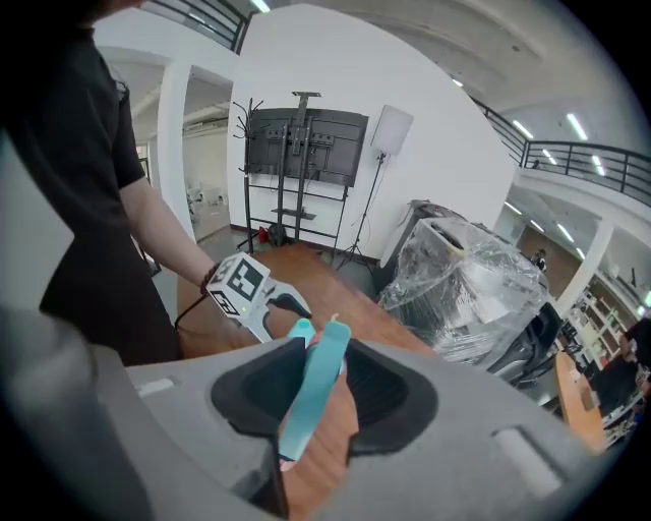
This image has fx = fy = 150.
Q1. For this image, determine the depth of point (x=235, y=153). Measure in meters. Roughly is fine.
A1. Approx. 1.51 meters.

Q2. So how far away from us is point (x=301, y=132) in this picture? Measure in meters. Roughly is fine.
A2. Approx. 1.08 meters.

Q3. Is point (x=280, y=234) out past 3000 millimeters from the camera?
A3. No.

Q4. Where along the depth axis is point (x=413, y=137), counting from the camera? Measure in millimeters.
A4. Approx. 1120 millimeters.

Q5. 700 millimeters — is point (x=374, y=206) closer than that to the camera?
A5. No.

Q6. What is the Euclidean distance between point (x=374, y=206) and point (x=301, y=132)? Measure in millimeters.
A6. Approx. 994 millimeters.

